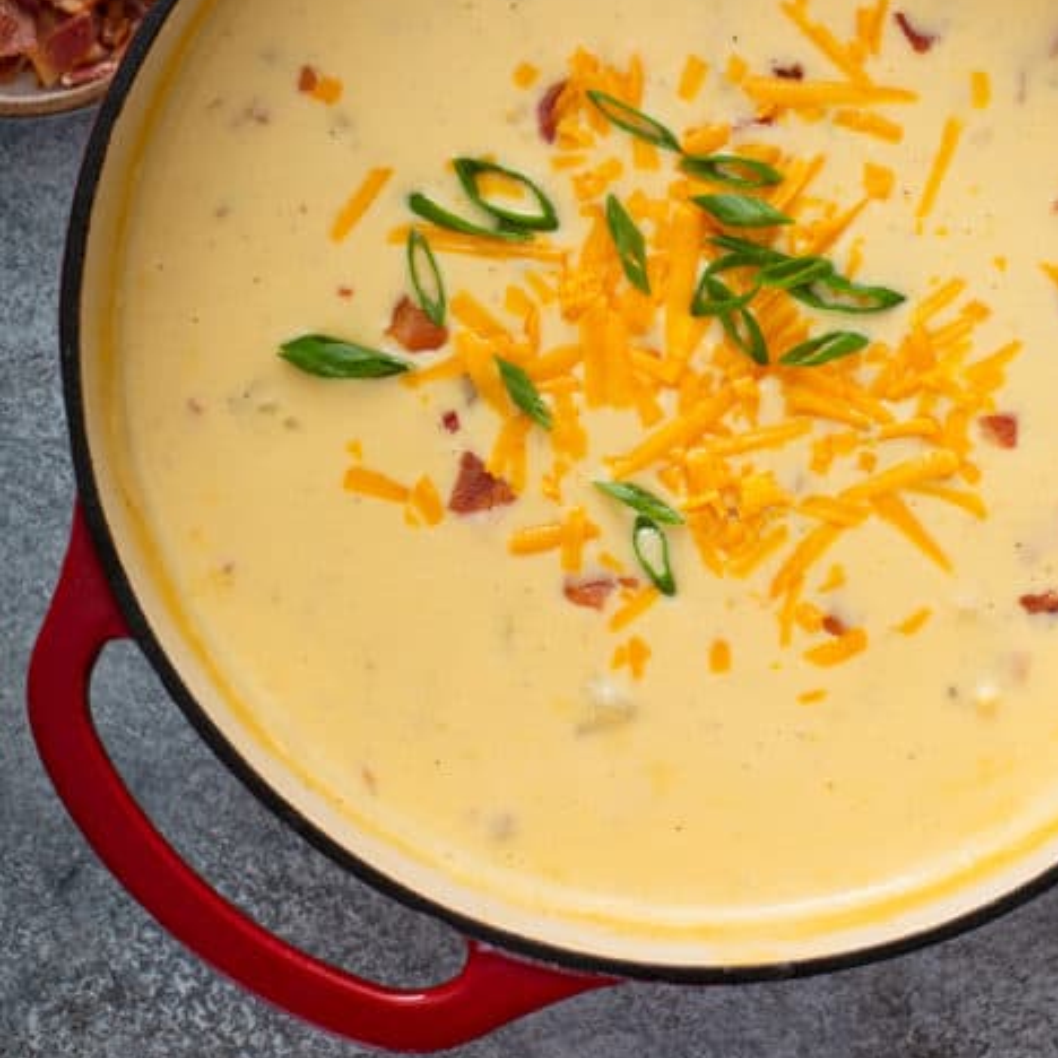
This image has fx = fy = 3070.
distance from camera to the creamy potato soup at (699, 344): 645 millimetres
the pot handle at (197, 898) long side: 116 millimetres
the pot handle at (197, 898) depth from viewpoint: 641 millimetres
